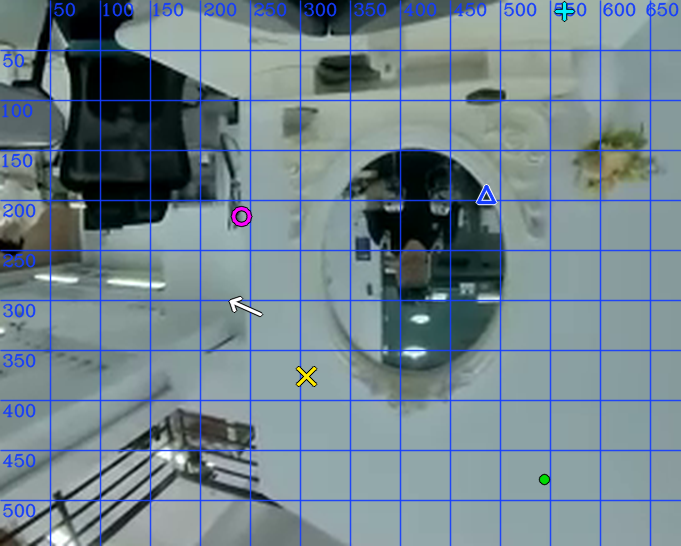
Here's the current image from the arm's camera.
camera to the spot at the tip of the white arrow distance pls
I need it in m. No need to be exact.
4.39
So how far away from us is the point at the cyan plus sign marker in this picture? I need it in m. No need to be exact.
0.51
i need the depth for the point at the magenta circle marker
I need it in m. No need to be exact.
1.08
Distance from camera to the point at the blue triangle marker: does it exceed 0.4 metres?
Yes
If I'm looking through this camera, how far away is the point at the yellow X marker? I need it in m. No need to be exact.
1.09
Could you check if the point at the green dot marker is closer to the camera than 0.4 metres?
No
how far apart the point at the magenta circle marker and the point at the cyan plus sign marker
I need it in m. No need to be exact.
0.94
